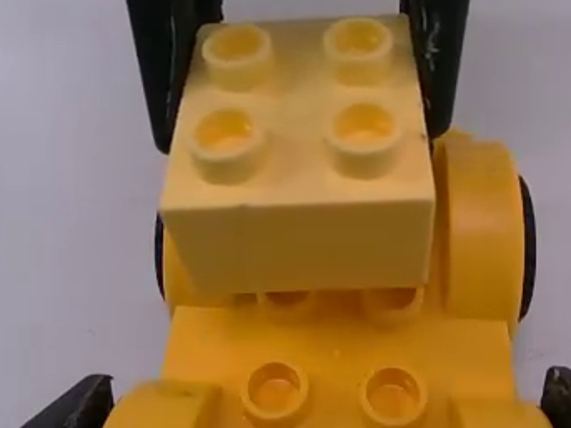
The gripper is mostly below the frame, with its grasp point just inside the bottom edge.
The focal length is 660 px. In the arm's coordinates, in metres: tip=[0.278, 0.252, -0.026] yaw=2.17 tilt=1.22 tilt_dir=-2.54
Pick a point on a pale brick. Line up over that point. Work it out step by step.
Pale brick: pixel (298, 238)
Spot straight below the gripper: (329, 410)
Gap right in the picture ~ -0.003 m
Gap up in the picture ~ 0.012 m
Picture right, in the arm's axes = (cos(yaw), sin(yaw)) = (cos(2.17), sin(2.17)) = (-0.564, 0.826)
Picture up, in the arm's axes = (-sin(yaw), cos(yaw)) = (-0.826, -0.564)
Move = gap right * picture right + gap up * picture up = -0.003 * (-0.564, 0.826) + 0.012 * (-0.826, -0.564) = (-0.008, -0.009) m
Goal = tip + move = (0.278, 0.252) + (-0.008, -0.009) = (0.270, 0.243) m
Distance to move = sqrt((-0.008)**2 + (-0.009)**2) = 0.012 m
Lined up before moving (within 0.02 m)? 0.012 < 0.02, so yes
